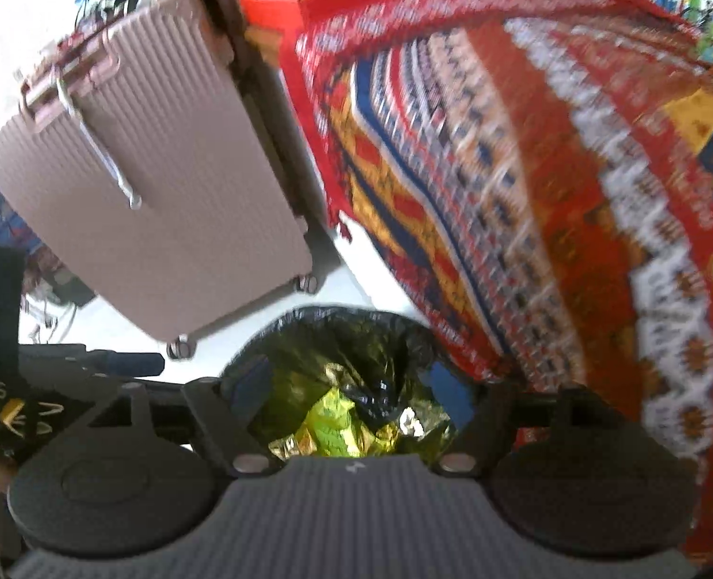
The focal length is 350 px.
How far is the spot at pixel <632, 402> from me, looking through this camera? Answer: Somewhere near 9.7 centimeters.
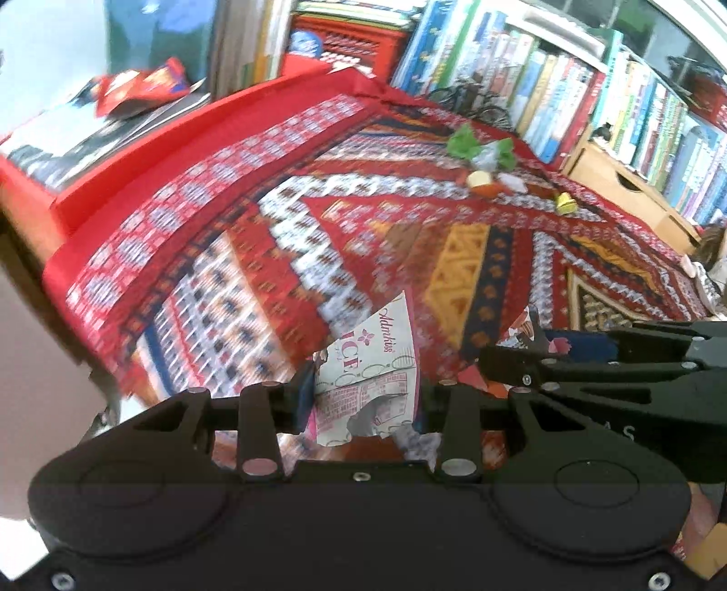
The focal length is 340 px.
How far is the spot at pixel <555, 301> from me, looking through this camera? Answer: Somewhere near 29.0 centimeters.
